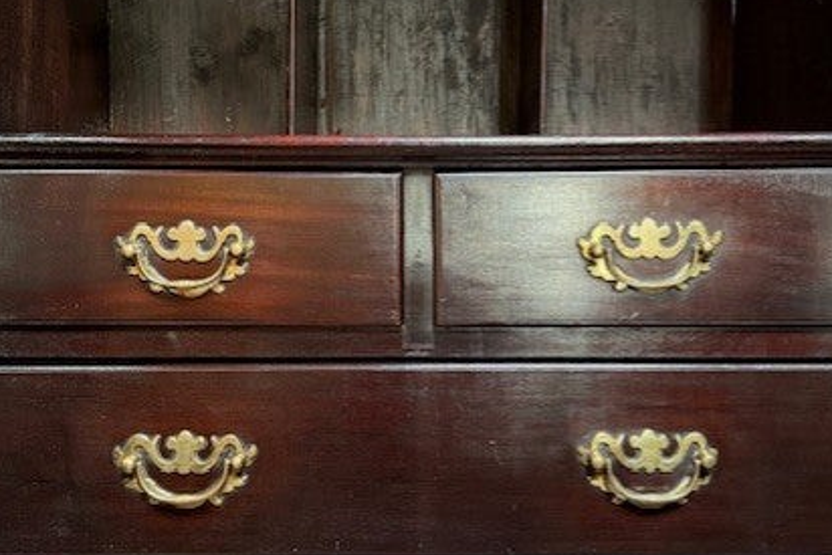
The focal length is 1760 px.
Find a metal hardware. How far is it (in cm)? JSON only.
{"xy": [649, 251], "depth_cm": 118.3}
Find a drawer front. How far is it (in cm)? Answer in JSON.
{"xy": [419, 463], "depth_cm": 119.2}
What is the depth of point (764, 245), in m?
1.19
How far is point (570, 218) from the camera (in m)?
1.19
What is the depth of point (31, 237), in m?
1.19
